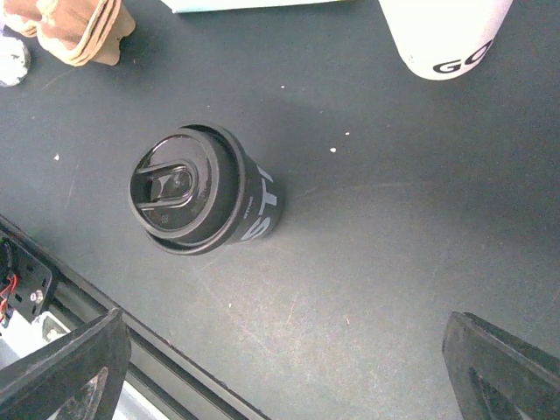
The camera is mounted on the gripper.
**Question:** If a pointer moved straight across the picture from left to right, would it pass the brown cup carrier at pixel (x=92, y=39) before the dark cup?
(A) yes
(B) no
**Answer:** (A) yes

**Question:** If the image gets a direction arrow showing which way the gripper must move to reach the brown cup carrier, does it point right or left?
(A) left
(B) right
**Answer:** (A) left

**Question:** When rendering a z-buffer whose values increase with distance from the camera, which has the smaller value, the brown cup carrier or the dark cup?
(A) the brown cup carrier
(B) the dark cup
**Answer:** (B) the dark cup

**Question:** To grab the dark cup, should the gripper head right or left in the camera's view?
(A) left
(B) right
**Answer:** (A) left

